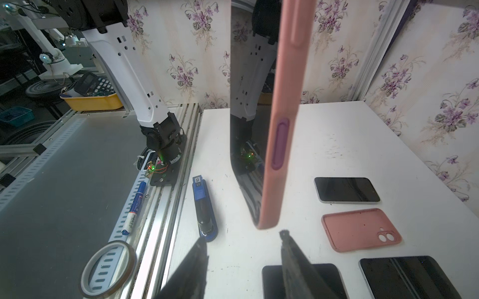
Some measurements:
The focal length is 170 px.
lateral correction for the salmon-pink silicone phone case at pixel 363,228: Right.
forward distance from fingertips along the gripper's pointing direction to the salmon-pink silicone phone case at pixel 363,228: 19.7 cm.
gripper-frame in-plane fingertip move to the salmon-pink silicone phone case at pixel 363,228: Right by 27.4 cm, then down by 23.6 cm.
